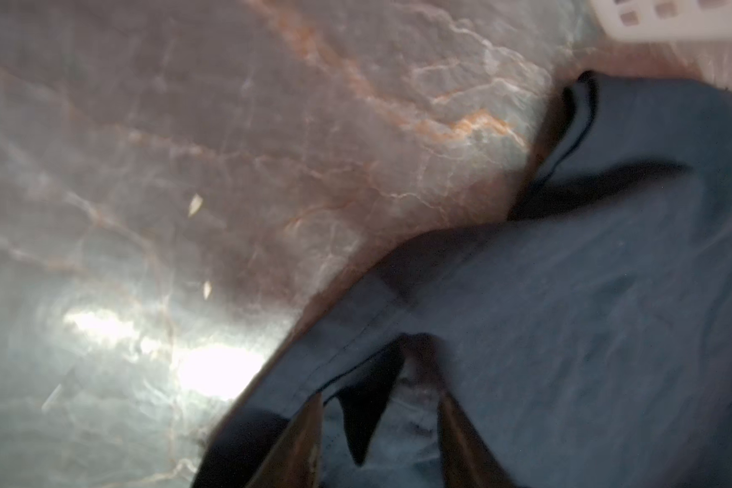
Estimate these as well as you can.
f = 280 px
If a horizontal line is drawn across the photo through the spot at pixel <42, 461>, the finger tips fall above it.
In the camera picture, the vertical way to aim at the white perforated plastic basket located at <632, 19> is up.
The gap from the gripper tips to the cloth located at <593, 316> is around 16 cm.
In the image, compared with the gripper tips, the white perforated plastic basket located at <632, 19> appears higher.
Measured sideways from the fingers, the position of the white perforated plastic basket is 11 cm to the right.
